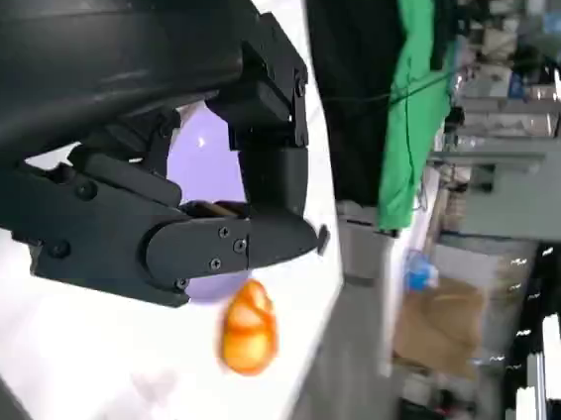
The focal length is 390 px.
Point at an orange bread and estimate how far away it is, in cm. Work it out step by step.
Position in the image: (247, 327)
Opposite edges: (244, 375), (257, 281)
Span in pixels = √((257 − 244)² + (375 − 281)²) = 95 px
Actual span ≈ 10.3 cm
Distance from the camera = focal length × actual span ÷ span in pixels = 390 × 10.3 ÷ 95 = 42.3 cm
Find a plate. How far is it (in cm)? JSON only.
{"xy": [205, 148], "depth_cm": 36.9}
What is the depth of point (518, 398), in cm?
454.5
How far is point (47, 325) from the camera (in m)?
0.25
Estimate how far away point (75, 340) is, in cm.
26.7
